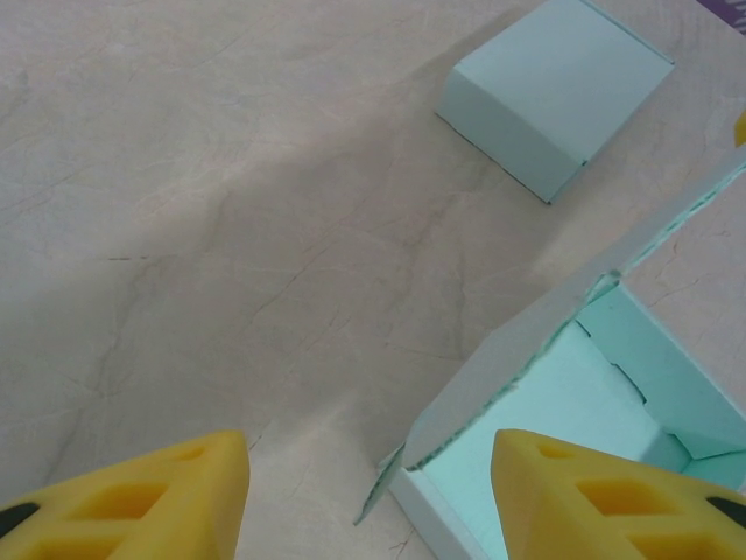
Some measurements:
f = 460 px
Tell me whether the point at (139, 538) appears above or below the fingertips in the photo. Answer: The point at (139, 538) appears below the fingertips in the photo.
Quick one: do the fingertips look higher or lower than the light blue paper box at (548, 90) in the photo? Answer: In the photo, the fingertips appear lower than the light blue paper box at (548, 90).
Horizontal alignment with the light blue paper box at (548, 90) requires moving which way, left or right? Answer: Should be right.
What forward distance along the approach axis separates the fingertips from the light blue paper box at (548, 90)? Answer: 0.246 m.
